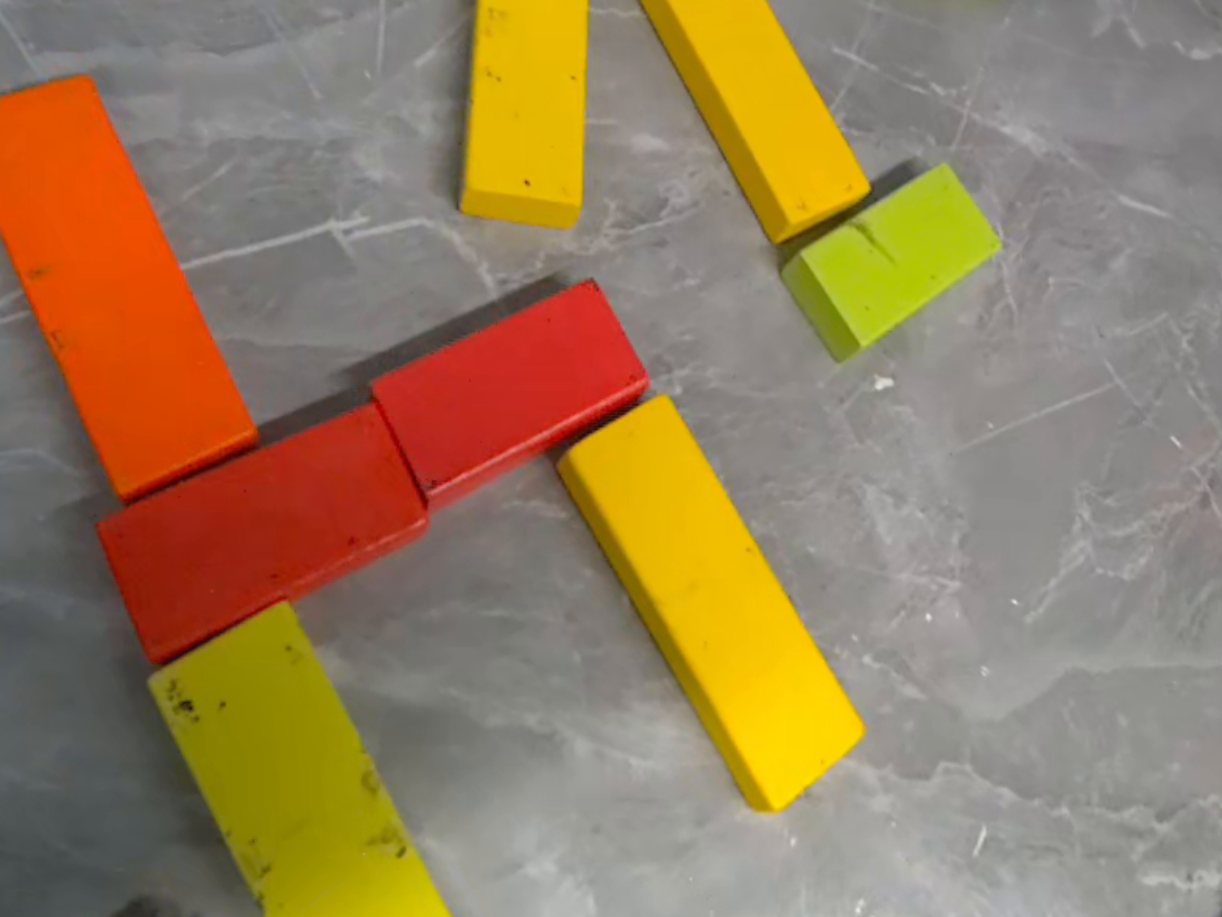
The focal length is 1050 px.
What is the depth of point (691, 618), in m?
0.24
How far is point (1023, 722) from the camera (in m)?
0.28
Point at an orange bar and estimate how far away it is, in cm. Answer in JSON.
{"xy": [114, 304], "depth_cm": 22.4}
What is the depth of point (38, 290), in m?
0.22
